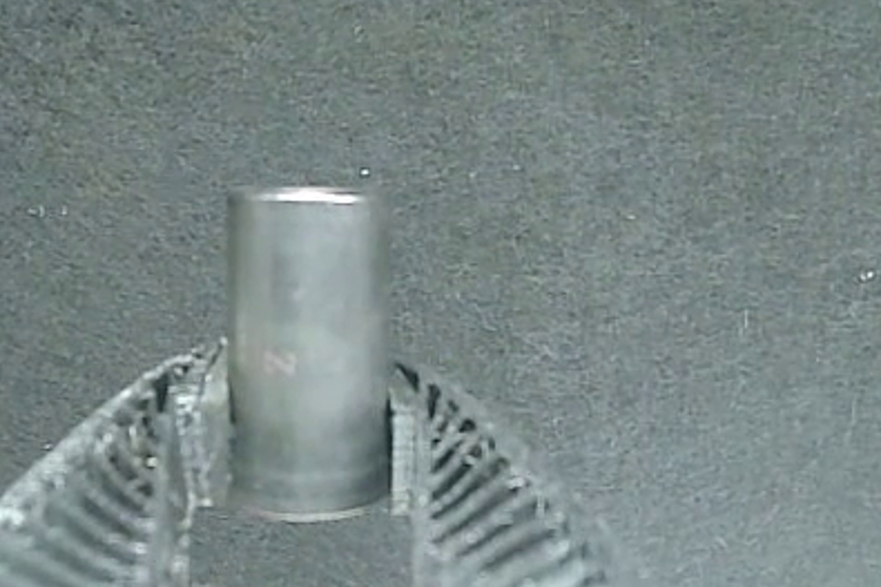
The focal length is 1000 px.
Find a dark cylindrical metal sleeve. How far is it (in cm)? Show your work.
Position in the image: (306, 251)
Edges: (307, 188), (310, 518)
Span in the image = sqrt((310 - 307)^2 + (518 - 188)^2) = 330 px
Actual span ≈ 3.8 cm
Depth = focal length * actual span / span in the image = 1000 * 3.8 / 330 = 11.5 cm
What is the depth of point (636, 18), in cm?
20.5
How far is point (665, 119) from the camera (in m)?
0.208
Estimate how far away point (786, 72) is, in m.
0.206
